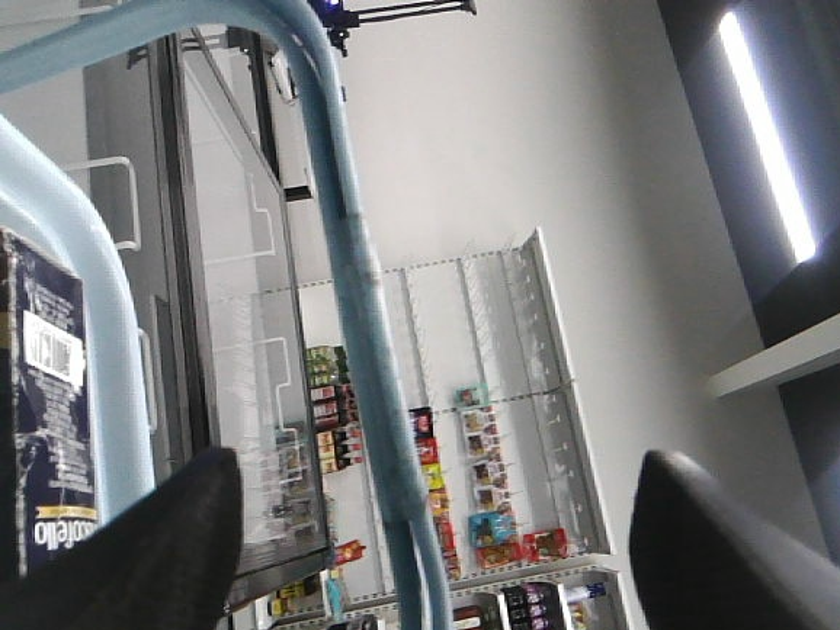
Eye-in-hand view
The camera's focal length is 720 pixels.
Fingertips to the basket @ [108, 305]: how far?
0.211 m
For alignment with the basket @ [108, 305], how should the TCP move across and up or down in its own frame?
left 0.129 m and down 0.027 m
